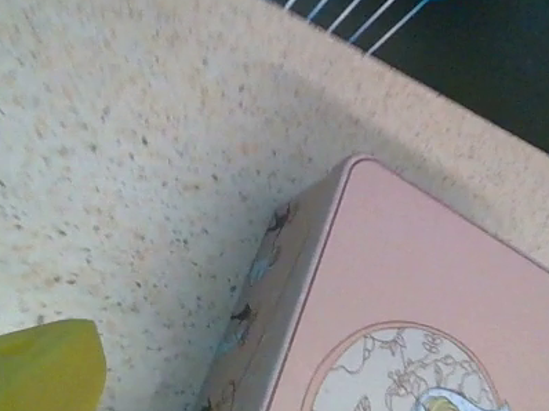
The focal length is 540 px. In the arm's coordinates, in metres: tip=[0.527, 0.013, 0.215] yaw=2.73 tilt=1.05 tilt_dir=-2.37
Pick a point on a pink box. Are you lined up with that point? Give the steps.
Pink box: at (397, 349)
Spot straight below the gripper: (104, 386)
Gap right in the picture ≈ 0.104 m
Gap up in the picture ≈ 0.016 m
Picture right, in the arm's axes = (cos(yaw), sin(yaw)) = (cos(2.73), sin(2.73)) = (-0.916, 0.400)
Picture up, in the arm's axes = (-sin(yaw), cos(yaw)) = (-0.400, -0.916)
Move = gap right * picture right + gap up * picture up = 0.104 * (-0.916, 0.400) + 0.016 * (-0.400, -0.916) = (-0.102, 0.027) m
Target = tip + move = (0.527, 0.013) + (-0.102, 0.027) = (0.425, 0.040) m
Distance to move = sqrt((-0.102)^2 + 0.027^2) = 0.106 m
Lined up (within 0.02 m)? 0.106 >= 0.02, so no
